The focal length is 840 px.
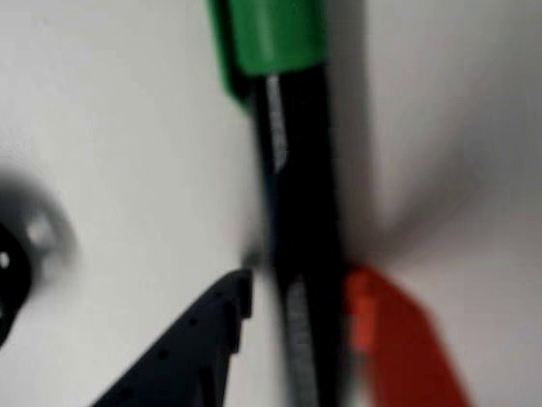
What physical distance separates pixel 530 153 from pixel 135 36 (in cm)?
5.5

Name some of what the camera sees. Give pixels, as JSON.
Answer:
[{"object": "green marker", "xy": [292, 223]}]

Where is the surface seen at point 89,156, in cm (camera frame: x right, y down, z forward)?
(-2.4, -0.6, 11.2)

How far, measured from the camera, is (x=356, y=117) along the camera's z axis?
0.361 ft

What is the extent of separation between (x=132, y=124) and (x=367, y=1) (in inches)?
1.34

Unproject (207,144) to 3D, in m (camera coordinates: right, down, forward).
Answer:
(-0.008, -0.008, 0.111)

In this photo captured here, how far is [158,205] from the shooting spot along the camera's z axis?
4.54 inches

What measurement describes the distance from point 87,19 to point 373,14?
1.39 inches

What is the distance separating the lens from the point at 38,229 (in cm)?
11.7

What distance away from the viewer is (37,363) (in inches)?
5.02

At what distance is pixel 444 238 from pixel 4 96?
6.3cm

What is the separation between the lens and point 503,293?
4.88 inches

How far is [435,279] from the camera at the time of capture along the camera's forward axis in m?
0.122

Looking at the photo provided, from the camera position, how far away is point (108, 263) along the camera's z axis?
4.71 inches

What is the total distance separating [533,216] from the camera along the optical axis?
0.386 ft
